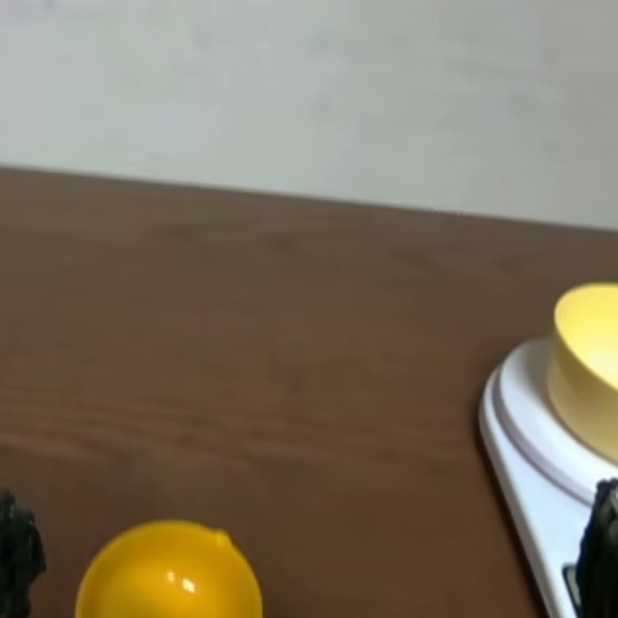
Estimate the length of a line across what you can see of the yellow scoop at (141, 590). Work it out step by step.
Physical size ≈ 6.3 cm
Edge pixels: (78, 590), (259, 590)
Size in the image = 259 - 78 = 181 px
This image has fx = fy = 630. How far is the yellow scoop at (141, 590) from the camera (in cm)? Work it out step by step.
Depth = focal length * physical size / size in the image = 630 * 6.3 / 181 = 21.9 cm
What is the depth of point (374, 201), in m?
0.622
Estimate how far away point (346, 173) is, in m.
0.605
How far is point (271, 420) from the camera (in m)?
0.347
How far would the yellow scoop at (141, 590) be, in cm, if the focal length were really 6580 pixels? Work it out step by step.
Depth = focal length * physical size / size in the image = 6580 * 6.3 / 181 = 229.0 cm
